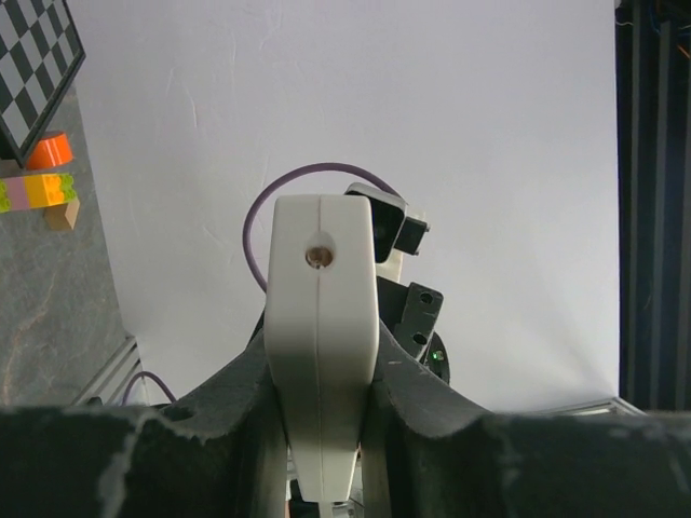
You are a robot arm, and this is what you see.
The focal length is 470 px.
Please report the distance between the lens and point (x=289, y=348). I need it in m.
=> About 0.080 meters
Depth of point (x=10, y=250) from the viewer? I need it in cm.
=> About 45.6 centimeters
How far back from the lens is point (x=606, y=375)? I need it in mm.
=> About 956 millimeters
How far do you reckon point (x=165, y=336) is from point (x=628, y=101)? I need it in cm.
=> About 234.9 centimeters
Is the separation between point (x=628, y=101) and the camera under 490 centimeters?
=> Yep
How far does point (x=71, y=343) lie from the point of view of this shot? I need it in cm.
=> About 56.6 centimeters
